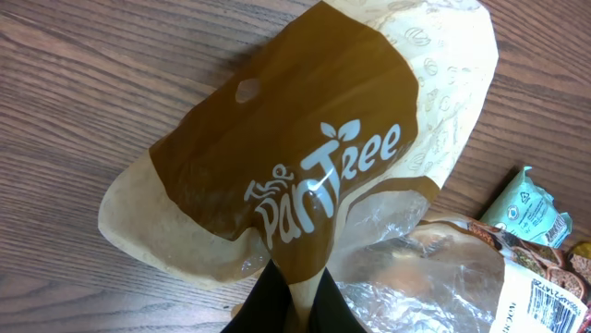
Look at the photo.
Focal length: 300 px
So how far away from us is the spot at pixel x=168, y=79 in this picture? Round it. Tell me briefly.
20 cm, roughly.
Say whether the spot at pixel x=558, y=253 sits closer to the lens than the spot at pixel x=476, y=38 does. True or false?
false
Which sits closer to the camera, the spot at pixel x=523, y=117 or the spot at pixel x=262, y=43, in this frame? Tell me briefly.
The spot at pixel x=262, y=43 is closest.
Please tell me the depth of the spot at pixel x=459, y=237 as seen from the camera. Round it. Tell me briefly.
It's about 12 cm away.
